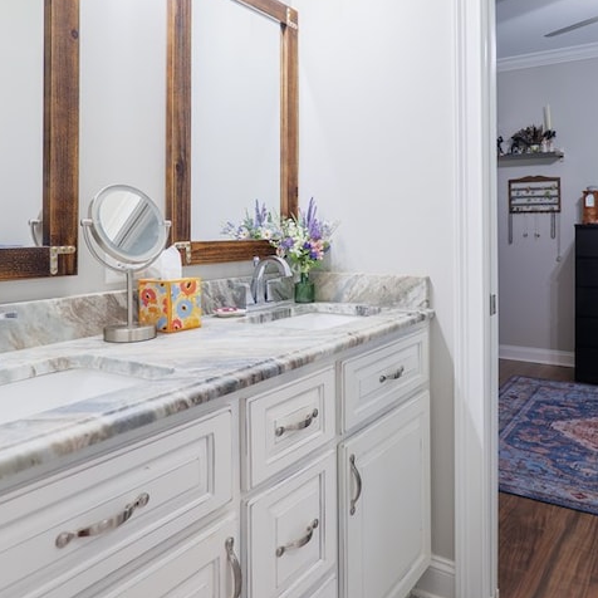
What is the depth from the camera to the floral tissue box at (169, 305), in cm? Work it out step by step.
Edge pixels: (137, 305), (201, 305)
Actual size across the line of sight: about 17.1 cm
Size in the image = 201 - 137 = 64 px
Focal length: about 590 px
Distance from the camera = focal length * actual size / size in the image = 590 * 17.1 / 64 = 157.6 cm
